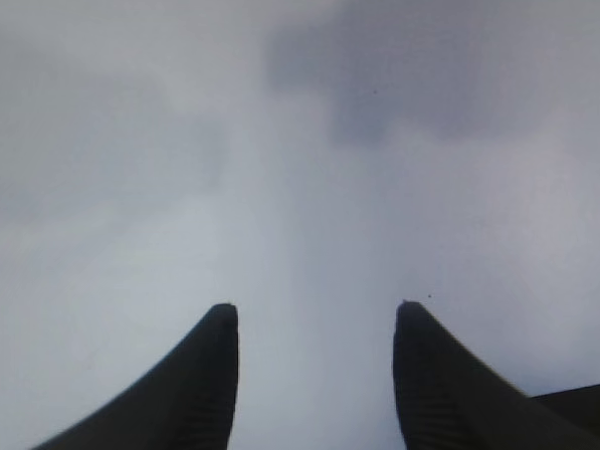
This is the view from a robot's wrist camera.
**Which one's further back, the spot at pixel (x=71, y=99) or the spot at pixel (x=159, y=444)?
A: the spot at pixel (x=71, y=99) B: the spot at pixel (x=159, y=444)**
A: the spot at pixel (x=71, y=99)

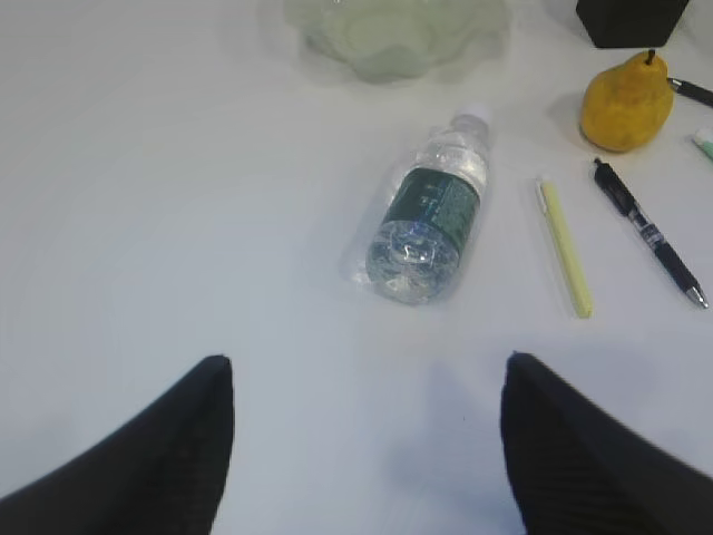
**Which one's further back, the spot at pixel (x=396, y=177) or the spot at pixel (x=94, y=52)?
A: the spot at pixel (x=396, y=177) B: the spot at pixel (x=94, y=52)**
B: the spot at pixel (x=94, y=52)

